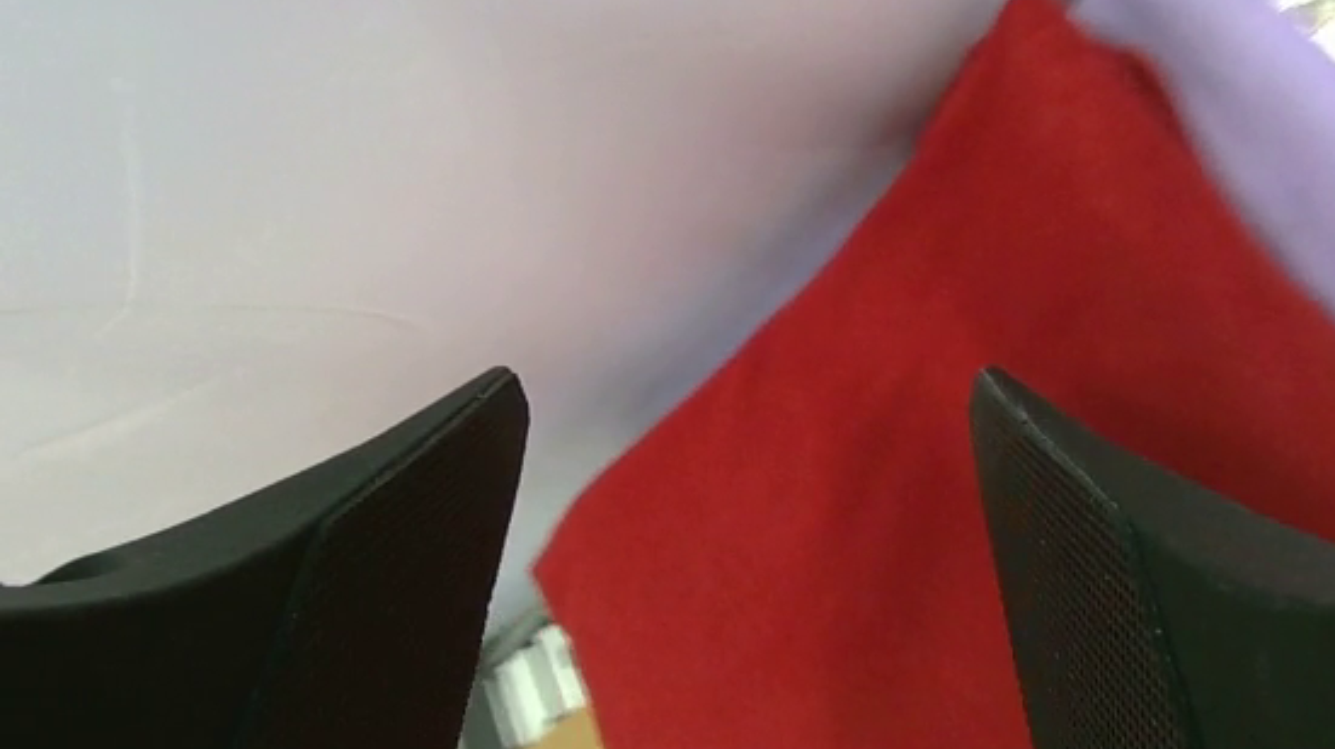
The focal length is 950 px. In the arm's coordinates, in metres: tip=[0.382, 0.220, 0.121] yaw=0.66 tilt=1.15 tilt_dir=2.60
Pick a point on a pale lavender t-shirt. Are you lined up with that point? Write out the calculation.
Pale lavender t-shirt: at (1309, 139)
Spot straight below the gripper: (945, 396)
Error right in the image ≈ 0.068 m
Error up in the image ≈ 0.046 m
Image right, in the arm's axes = (cos(yaw), sin(yaw)) = (cos(0.66), sin(0.66)) = (0.790, 0.613)
Image up, in the arm's axes = (-sin(yaw), cos(yaw)) = (-0.613, 0.790)
Move = error right × image right + error up × image up = 0.068 × (0.790, 0.613) + 0.046 × (-0.613, 0.790) = (0.026, 0.078) m
New position = tip + move = (0.382, 0.220) + (0.026, 0.078) = (0.408, 0.298) m
Length of the move = √(0.026² + 0.078²) = 0.082 m
Lined up (within 0.02 m)? 0.082 ≥ 0.02, so no
